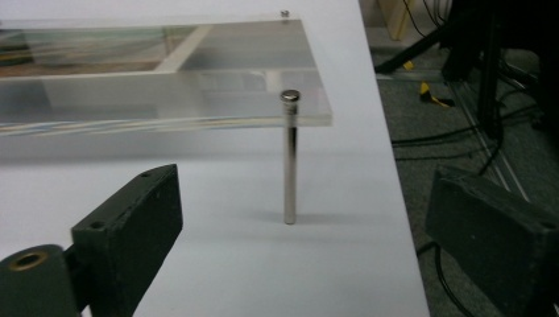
The distance between the lens and the spot at pixel (497,120) is 41.4 inches.
The distance from the camera to the spot at pixel (410,32) is 59.0 inches.
The distance between the lens and the spot at pixel (313,176) is 6.8 inches.
Relative to the camera, the spot at pixel (230,160) sits at a depth of 7.2 inches.
The estimated depth of the spot at pixel (201,209) from the camera is 6.3 inches.
